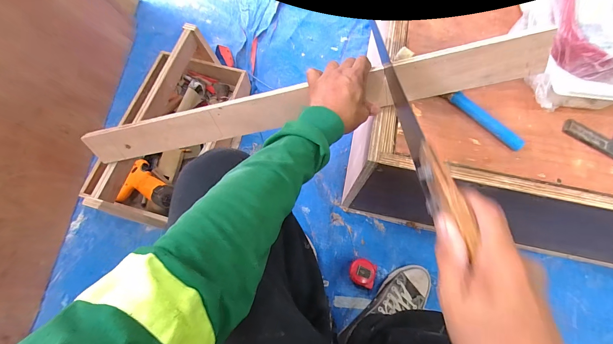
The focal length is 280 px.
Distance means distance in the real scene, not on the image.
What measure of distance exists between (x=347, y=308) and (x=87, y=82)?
3.020ft

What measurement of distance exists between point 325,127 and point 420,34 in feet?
1.120

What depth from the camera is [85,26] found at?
0.781 m

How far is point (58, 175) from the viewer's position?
0.711m

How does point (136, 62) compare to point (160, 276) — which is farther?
point (136, 62)

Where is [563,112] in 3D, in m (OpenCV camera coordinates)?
(0.450, -0.105, 0.492)

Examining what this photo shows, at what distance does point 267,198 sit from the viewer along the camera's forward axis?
0.286 m

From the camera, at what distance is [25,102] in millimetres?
625

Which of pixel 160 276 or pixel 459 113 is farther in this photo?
pixel 459 113

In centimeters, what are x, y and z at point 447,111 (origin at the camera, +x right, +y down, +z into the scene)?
(24.2, -10.4, 48.2)

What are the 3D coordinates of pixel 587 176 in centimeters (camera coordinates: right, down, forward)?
(45.4, 0.7, 45.3)

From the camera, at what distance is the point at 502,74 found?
1.431 ft

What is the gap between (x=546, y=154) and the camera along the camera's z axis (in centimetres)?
46.2

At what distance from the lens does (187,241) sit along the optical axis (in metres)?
0.240

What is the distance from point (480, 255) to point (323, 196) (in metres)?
0.530

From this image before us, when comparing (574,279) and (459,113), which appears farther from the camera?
(574,279)

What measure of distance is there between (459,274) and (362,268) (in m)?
0.473

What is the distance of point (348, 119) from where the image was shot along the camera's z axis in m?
0.382

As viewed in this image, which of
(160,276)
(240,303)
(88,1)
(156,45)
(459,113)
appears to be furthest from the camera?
(156,45)

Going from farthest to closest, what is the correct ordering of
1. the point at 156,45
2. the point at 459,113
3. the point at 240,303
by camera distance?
1. the point at 156,45
2. the point at 459,113
3. the point at 240,303

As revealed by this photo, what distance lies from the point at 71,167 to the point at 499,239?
945 mm

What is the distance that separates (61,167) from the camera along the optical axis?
2.354 feet

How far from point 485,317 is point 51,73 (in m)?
0.962
